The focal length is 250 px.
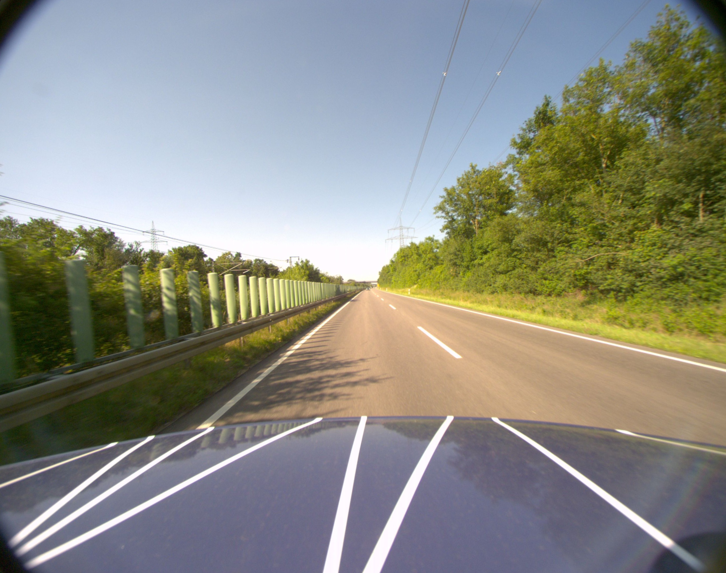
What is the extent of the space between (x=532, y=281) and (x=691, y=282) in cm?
669

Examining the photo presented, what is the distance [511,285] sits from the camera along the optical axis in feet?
59.2

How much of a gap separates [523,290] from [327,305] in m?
13.4

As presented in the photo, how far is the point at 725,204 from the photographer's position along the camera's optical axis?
786 centimetres

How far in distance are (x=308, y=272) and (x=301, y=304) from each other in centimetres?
1294

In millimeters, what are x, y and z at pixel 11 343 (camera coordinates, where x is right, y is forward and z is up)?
(-5235, 3787, -799)

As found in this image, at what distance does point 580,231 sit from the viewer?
474 inches

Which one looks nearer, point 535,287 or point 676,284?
point 676,284

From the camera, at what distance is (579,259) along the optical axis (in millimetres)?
11238

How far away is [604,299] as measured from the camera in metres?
11.3

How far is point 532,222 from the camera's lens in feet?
50.4

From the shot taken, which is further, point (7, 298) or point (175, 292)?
point (175, 292)

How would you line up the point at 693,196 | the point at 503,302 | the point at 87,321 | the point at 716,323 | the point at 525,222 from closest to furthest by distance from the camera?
the point at 87,321 → the point at 716,323 → the point at 693,196 → the point at 525,222 → the point at 503,302

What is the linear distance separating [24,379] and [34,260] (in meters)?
2.26

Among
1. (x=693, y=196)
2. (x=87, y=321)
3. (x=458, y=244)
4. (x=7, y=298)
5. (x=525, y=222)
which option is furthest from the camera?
(x=458, y=244)

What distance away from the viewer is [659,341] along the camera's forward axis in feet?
22.3

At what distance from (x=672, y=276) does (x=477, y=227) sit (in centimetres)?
2013

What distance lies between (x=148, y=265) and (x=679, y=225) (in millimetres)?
63532

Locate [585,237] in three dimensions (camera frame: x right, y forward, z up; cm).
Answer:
(1073, 1237, 252)

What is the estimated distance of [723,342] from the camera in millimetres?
5864

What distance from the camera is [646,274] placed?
29.0 feet

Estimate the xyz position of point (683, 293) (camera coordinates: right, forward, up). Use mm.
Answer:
(9621, 7692, -138)

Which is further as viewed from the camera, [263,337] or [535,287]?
[535,287]
